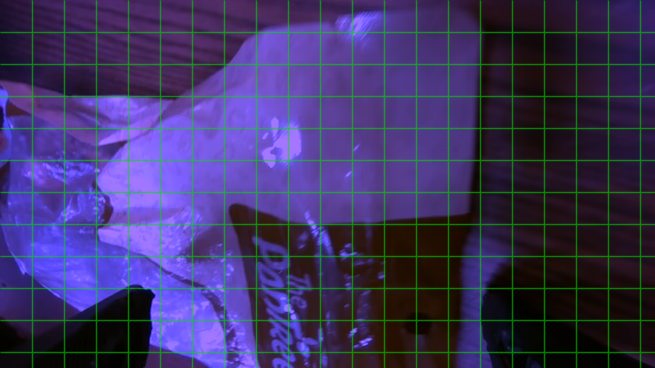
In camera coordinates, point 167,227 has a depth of 10.1 centimeters.
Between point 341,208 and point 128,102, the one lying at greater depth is point 128,102.
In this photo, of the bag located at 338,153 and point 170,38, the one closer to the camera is the bag located at 338,153.
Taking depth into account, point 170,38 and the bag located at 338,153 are 8.4 centimeters apart.
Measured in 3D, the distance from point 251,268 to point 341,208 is 3.8 centimeters.
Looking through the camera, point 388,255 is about 7.9 centimeters away.
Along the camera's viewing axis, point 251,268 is 9.7 centimeters out.
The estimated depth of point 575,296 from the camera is 8.5 centimeters.
